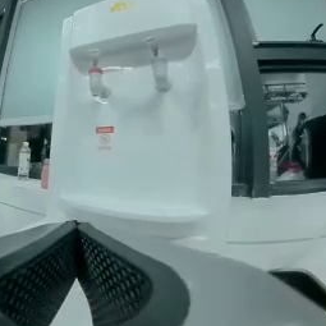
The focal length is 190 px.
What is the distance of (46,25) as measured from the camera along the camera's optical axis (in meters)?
1.032

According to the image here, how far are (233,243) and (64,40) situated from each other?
702mm

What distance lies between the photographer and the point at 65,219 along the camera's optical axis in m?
0.298

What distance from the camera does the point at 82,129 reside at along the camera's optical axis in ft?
1.081

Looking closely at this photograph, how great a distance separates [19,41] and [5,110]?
60.9 cm

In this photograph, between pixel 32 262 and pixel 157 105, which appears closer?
pixel 32 262

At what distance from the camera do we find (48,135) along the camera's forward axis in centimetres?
107.4

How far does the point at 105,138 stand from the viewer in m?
0.327

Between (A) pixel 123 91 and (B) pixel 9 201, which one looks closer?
(A) pixel 123 91

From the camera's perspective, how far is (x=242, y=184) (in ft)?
3.054

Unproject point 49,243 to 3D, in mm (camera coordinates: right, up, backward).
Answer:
(-44, -36, -70)

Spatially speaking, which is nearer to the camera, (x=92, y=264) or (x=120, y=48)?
(x=92, y=264)

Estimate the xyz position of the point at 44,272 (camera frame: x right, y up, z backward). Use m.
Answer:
(-0.044, -0.048, -0.066)

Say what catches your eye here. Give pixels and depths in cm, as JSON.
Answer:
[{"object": "dispenser", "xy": [135, 115], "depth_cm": 32.4}]

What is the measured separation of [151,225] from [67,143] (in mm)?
198

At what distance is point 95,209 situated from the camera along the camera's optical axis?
0.274 metres

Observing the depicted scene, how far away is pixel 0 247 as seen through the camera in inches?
2.16
